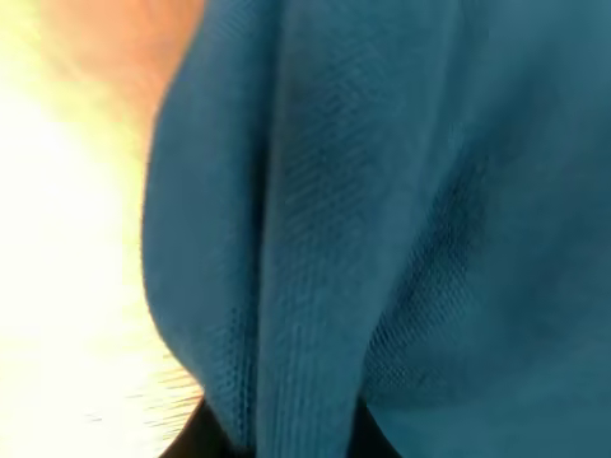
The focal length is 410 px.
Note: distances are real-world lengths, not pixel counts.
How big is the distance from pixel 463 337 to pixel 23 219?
147 mm

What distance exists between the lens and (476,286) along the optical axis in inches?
5.60

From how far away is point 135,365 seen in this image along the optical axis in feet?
0.435

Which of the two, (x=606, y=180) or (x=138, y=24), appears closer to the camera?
(x=138, y=24)

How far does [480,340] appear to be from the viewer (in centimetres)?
14.4

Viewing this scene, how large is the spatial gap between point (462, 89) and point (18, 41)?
13.4 centimetres

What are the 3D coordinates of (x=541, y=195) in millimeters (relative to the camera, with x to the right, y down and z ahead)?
(80, -11, 144)

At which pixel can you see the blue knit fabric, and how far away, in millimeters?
[413,229], 131 millimeters

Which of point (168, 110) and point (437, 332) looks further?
point (437, 332)

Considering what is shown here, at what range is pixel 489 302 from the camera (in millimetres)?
144

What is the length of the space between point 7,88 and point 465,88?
139 mm

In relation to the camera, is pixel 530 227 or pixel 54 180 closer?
pixel 54 180

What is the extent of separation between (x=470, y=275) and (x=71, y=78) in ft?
0.461

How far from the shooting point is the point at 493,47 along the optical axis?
5.14 inches

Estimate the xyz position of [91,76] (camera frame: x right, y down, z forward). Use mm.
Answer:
(-64, -45, 120)

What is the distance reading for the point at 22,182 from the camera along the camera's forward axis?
12.1cm

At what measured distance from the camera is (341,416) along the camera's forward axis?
0.065 metres

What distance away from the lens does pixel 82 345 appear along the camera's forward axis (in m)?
0.130
